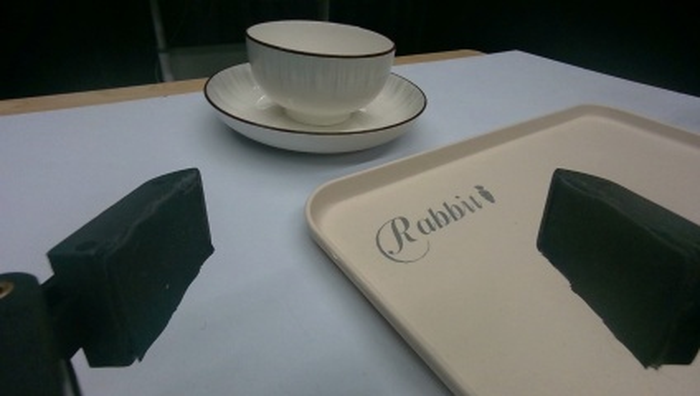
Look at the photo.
Q1. How far back from the lens is the point at (20, 245)?
A. 171 mm
B. 99 mm
A1. A. 171 mm

Q2. Tell me which of the point at (591, 167) and the point at (291, 315) is more distant from the lens.
A. the point at (591, 167)
B. the point at (291, 315)
A2. A. the point at (591, 167)

Q3. How far away from the viewer does the point at (530, 314) sit?
A. 162 mm
B. 114 mm
A3. A. 162 mm

Q4. Estimate the true distance between the point at (164, 292) and the point at (530, 314).
A. 77 mm
B. 39 mm
C. 153 mm
A4. C. 153 mm

Q5. Is the point at (585, 119) nearer to the camera than the point at (464, 142), or the other way round?
A. the point at (585, 119)
B. the point at (464, 142)
A5. B. the point at (464, 142)

